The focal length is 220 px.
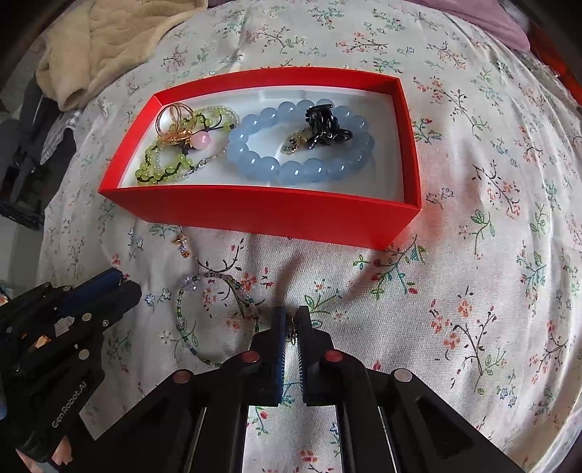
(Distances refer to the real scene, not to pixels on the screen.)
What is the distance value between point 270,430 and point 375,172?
0.16 meters

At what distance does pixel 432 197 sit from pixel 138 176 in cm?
19.2

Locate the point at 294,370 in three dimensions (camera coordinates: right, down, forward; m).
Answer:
(0.001, 0.067, 0.119)

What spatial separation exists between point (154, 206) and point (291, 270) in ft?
0.30

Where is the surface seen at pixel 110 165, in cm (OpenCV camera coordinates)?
(-12.2, -6.1, 10.5)

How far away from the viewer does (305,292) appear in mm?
126

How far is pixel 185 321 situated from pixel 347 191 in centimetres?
12.9

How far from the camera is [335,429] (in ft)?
0.34

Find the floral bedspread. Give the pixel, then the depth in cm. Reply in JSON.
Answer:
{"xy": [473, 254], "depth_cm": 10.7}

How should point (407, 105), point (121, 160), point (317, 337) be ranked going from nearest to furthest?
point (317, 337)
point (121, 160)
point (407, 105)

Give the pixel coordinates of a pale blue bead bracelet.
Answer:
[301,142]

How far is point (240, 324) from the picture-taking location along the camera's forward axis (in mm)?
129

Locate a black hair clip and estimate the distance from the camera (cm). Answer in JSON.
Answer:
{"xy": [325, 125], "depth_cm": 9.6}

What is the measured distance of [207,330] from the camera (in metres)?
0.13

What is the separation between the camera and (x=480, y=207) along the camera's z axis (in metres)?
0.11

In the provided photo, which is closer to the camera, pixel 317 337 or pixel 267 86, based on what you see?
pixel 317 337

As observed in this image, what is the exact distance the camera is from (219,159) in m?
0.11

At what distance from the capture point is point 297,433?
10.7 cm

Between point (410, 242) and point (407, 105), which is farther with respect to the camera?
point (407, 105)

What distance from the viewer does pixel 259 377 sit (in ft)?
0.23
